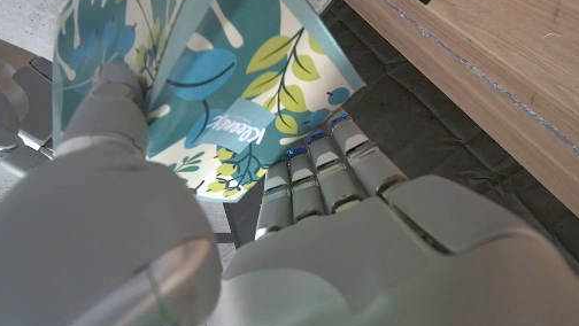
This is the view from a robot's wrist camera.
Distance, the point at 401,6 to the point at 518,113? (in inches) The actual distance between the point at 401,6 and the point at 518,113 is close to 9.9 in.
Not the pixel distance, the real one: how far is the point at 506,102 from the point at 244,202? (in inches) The estimated distance from the point at 244,202 to the point at 506,102 is 32.8 in.
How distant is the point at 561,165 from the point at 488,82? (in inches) Going straight from the point at 488,82 to the point at 561,165 covers 6.1 in.
